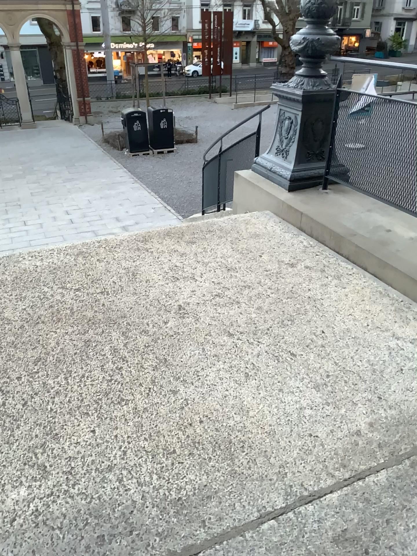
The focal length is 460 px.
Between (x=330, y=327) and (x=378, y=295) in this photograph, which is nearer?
(x=330, y=327)

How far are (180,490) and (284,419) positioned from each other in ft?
1.69

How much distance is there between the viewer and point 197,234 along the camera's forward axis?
11.5 feet

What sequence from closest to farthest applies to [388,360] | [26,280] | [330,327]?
1. [388,360]
2. [330,327]
3. [26,280]

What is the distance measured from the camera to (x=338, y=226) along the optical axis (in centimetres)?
323

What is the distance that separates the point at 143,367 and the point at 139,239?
1481 millimetres

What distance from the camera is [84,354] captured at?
2.23 meters

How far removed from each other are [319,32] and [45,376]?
320 centimetres

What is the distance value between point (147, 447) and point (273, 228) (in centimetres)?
224

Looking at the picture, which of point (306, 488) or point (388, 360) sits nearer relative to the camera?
point (306, 488)

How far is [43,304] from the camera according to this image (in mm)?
2639

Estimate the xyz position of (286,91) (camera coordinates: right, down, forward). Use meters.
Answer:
(0.65, -1.50, 3.81)

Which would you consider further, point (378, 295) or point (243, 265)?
point (243, 265)

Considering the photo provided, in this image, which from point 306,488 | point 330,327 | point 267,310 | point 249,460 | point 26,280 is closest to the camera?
point 306,488

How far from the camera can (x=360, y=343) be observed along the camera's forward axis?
7.52 feet

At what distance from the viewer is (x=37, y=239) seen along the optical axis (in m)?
3.81

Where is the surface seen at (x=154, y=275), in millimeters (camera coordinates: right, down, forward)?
(-340, 25, 2934)

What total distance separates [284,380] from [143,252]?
155 cm

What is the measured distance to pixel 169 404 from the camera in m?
1.93

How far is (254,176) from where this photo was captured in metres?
4.19

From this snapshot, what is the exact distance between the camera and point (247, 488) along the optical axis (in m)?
1.58

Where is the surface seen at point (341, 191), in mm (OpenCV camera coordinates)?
(1113, -674, 3842)

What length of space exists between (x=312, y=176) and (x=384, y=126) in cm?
88
